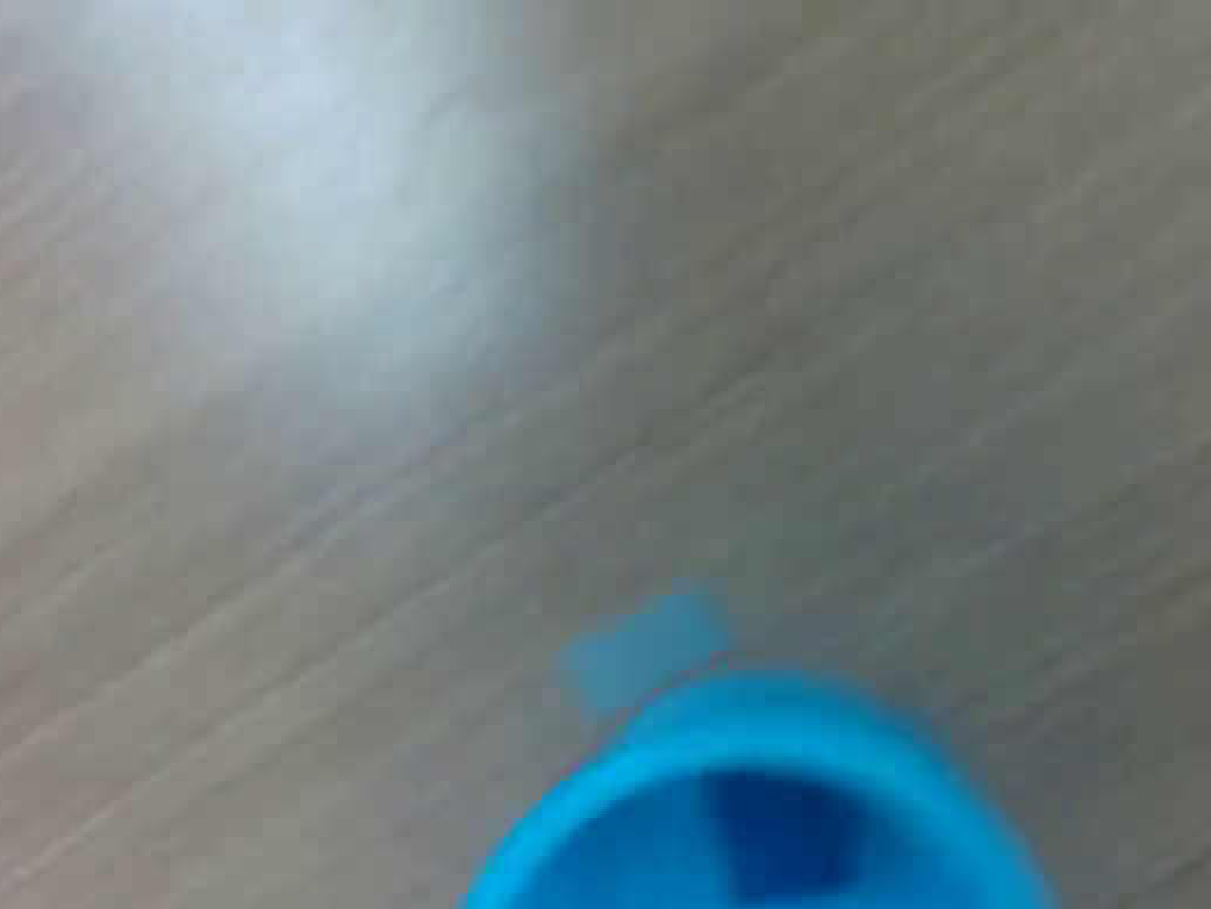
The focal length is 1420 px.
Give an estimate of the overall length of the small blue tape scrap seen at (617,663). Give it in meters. roughly 0.035 m
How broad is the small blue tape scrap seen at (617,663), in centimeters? roughly 1.7 cm
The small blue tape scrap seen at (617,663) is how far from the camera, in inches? roughly 11.6 in
